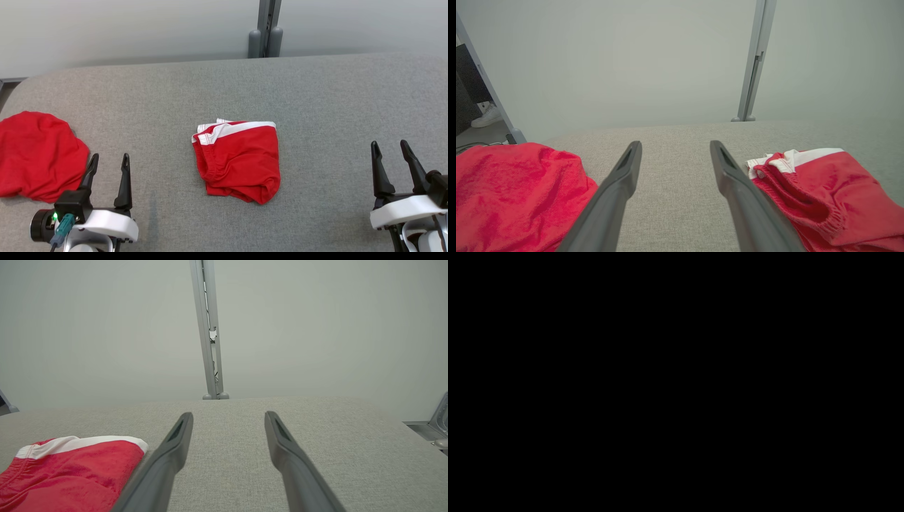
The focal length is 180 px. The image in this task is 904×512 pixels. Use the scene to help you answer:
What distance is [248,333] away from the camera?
654 millimetres

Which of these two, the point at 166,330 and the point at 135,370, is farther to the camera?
the point at 135,370

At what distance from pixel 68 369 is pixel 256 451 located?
0.862 metres

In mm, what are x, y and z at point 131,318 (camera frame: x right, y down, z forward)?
(-330, -237, 652)

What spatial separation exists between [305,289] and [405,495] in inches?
23.40

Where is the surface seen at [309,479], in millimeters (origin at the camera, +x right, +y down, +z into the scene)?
(32, 35, 63)

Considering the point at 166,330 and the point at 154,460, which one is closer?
the point at 154,460

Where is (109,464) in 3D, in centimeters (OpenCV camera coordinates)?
(-14.3, 9.8, 21.3)

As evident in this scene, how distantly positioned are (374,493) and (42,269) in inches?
40.65

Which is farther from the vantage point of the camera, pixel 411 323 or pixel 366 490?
pixel 411 323

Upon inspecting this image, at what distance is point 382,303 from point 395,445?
21.39 inches

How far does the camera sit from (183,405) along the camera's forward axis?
0.423 m

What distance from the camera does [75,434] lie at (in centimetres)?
33.9

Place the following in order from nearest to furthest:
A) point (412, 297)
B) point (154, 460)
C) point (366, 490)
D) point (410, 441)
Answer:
point (154, 460), point (366, 490), point (410, 441), point (412, 297)

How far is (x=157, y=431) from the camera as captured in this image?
0.325 meters

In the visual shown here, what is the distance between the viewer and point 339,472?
0.225 meters

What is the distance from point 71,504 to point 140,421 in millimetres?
205

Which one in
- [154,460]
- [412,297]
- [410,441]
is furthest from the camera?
[412,297]

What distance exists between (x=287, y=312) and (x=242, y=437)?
0.499m

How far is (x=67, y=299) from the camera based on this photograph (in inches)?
25.03

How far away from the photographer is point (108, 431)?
1.107 feet

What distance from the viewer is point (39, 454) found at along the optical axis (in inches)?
8.85

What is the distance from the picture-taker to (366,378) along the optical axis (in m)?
0.682
